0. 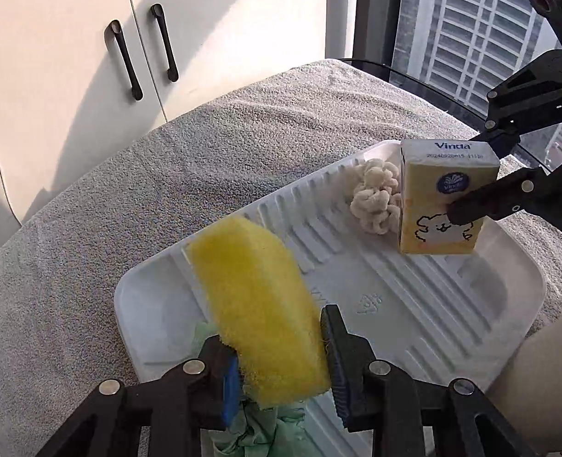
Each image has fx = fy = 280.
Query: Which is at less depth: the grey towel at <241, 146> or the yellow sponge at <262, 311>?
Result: the yellow sponge
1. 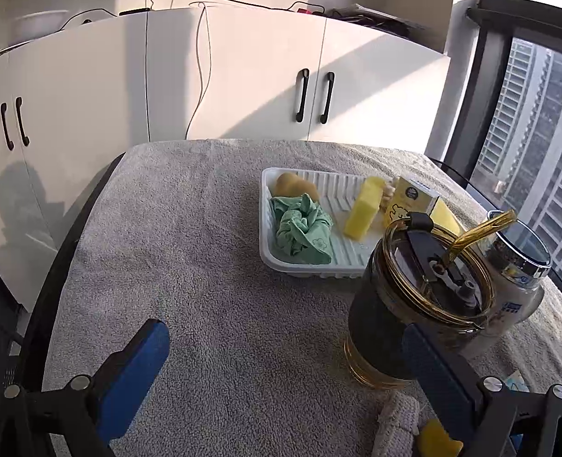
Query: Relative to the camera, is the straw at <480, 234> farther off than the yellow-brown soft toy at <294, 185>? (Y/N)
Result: N
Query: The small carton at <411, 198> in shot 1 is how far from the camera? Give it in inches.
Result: 12.3 in
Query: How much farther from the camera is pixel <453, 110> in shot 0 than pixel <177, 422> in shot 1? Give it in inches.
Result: 8.3 in
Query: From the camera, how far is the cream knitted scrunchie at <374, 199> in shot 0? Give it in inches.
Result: 7.6 in
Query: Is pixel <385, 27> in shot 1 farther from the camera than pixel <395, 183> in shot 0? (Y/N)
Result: Y
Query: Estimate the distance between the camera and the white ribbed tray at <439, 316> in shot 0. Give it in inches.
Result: 6.8 in
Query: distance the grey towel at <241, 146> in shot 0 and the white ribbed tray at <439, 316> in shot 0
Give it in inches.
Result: 9.7 in
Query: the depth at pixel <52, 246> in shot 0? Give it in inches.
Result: 9.0 in
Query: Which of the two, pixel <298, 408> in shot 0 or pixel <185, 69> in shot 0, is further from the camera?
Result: pixel <185, 69> in shot 0
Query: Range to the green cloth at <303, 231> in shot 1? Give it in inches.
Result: 11.1 in
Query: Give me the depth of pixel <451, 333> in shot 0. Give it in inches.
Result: 6.5 in
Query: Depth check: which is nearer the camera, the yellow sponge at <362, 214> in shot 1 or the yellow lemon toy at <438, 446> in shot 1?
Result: the yellow lemon toy
